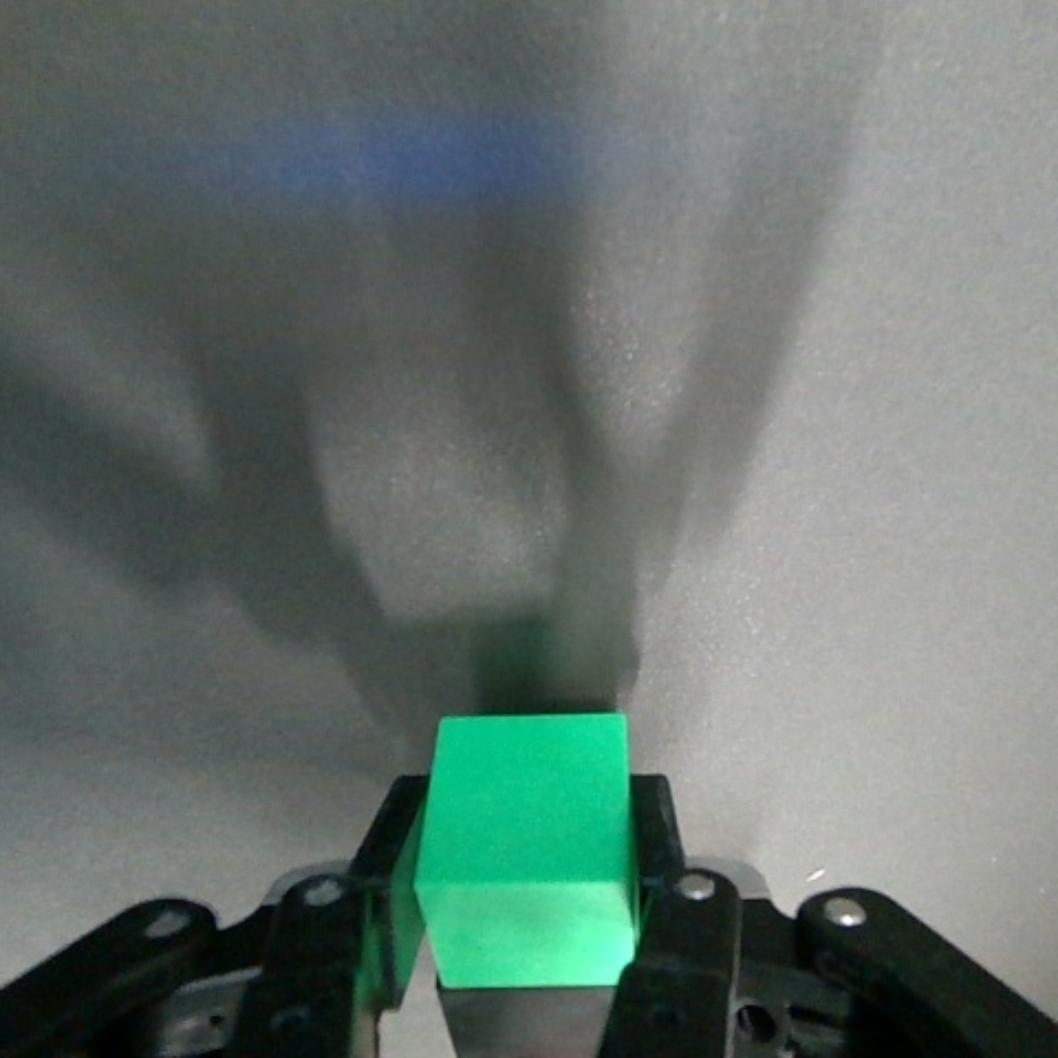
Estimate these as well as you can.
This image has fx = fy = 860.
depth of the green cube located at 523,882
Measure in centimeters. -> Somewhere near 12.8 cm.
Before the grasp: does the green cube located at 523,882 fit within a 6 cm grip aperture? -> yes
